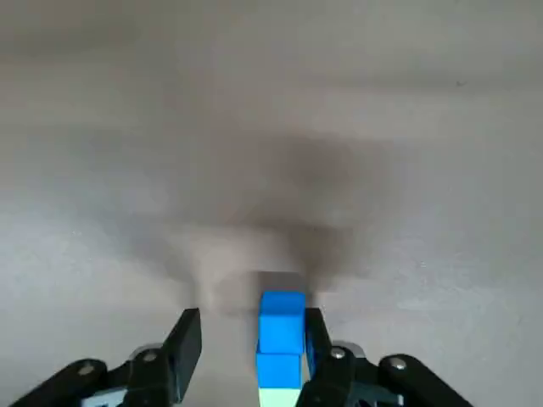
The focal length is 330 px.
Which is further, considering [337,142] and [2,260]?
[2,260]

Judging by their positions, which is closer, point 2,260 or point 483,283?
point 483,283

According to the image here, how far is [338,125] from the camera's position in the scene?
0.132 m

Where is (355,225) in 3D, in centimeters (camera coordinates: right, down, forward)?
(3.6, 0.9, 14.3)

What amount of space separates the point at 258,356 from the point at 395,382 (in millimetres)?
64

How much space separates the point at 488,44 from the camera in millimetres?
118

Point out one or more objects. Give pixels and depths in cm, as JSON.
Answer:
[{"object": "blue cube", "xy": [282, 326], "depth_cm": 13.5}]

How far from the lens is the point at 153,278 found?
0.161 m

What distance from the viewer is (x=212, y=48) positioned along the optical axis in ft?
0.422

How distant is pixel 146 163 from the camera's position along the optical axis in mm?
145

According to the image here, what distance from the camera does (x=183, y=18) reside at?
0.415 feet

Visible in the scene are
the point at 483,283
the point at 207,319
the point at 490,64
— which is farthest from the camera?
the point at 207,319

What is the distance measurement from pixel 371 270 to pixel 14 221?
0.567 ft

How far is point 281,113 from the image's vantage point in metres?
0.133

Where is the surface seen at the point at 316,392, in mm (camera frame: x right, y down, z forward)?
(11, 46, 80)

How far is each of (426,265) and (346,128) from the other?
0.071m

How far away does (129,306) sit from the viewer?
0.167 meters

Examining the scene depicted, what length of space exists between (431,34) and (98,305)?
19.4 centimetres
